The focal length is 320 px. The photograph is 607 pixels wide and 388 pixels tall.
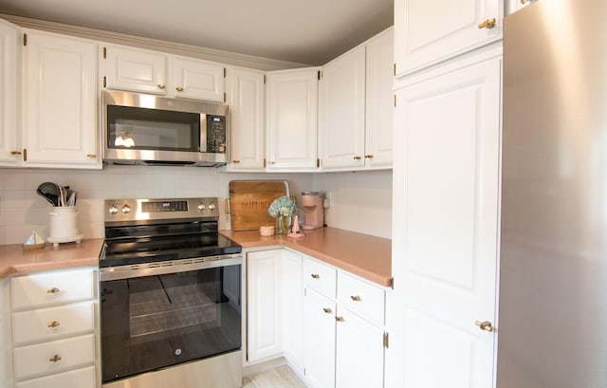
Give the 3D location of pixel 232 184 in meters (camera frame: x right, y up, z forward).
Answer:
(-0.60, 0.08, 2.71)

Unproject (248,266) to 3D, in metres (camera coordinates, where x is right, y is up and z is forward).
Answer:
(-0.37, -0.49, 2.17)

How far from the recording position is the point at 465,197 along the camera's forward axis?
1021mm

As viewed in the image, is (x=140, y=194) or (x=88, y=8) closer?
(x=88, y=8)

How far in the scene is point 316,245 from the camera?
205 centimetres

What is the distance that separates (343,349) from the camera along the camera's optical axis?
1.68 metres

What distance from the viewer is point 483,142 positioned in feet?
3.18

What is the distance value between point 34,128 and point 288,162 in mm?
1613

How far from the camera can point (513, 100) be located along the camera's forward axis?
822mm

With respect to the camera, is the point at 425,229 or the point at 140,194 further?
the point at 140,194

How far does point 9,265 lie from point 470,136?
6.96 feet

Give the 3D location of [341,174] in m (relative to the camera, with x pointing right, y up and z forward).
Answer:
(0.33, 0.17, 2.77)

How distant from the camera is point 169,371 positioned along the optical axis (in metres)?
1.93

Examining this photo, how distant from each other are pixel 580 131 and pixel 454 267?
21.3 inches

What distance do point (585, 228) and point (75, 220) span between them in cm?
250

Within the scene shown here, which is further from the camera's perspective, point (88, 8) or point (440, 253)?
point (88, 8)

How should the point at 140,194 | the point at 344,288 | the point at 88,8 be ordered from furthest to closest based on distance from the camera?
the point at 140,194 → the point at 88,8 → the point at 344,288

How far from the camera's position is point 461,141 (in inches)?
40.7

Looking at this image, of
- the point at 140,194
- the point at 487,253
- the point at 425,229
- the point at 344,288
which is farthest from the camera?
the point at 140,194

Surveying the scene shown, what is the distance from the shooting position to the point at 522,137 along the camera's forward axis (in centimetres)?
80

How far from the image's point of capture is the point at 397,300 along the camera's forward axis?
1318mm

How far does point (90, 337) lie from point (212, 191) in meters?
1.28

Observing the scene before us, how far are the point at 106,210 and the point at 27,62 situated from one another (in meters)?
0.99
